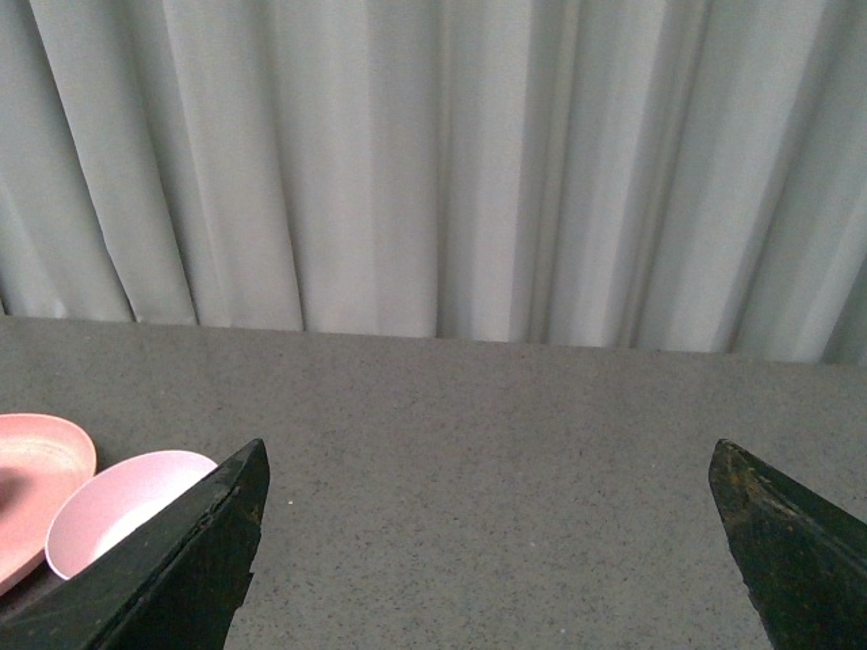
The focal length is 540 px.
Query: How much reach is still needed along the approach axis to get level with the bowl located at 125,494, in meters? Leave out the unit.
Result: 0.228
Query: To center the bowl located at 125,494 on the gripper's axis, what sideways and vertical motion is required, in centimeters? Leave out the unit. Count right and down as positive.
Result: -25.6, 25.8
